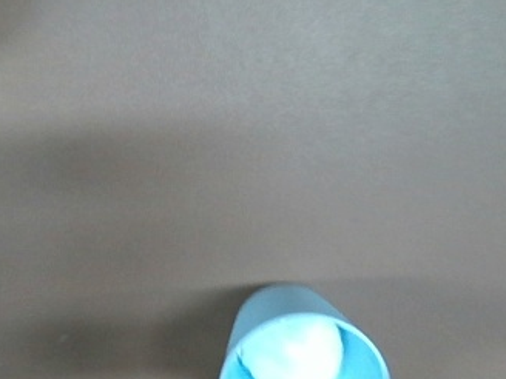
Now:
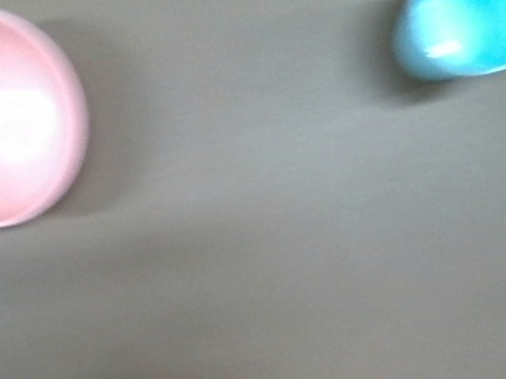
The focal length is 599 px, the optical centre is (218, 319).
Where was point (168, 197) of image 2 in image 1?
[64, 55]
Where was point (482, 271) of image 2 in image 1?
[493, 223]
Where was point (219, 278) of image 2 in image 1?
[130, 186]
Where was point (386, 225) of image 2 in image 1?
[375, 139]
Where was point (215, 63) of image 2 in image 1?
out of view
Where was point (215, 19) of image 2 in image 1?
out of view
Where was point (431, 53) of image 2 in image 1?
out of view
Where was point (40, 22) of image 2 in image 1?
out of view
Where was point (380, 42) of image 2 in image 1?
out of view
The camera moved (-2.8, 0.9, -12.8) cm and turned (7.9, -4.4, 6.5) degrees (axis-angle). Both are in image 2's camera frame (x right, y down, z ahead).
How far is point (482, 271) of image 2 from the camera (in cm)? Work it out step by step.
Same point in image 1: (493, 223)
Lens distortion: small
Corrected for the turn = (493, 223) rotated by (-7.9, 4.4, -6.5) degrees = (537, 271)
Shift in x = 537 − 482 = 55 px
Pixels from centre = 537 − 218 = 319 px
Depth = (focal length × move right − pixels from centre × move ahead) / shift = (599 × (-2.8) − 319 × (-12.8)) / 55 = (-1677.2 − (-4083.2)) / 55 = 2406 / 55 = 43.7 cm
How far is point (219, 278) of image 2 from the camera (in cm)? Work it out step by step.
Same point in image 1: (130, 186)
Lens distortion: small
Corrected for the turn = (130, 186) rotated by (-7.9, 4.4, -6.5) degrees = (168, 279)
Shift in x = 168 − 219 = -51 px
Pixels from centre = 168 − 218 = -50 px
Depth = (focal length × move right − pixels from centre × move ahead) / shift = (599 × (-2.8) − (-50) × (-12.8)) / (-51) = (-1677.2 − 640) / (-51) = -2317.2 / (-51) = 45.4 cm
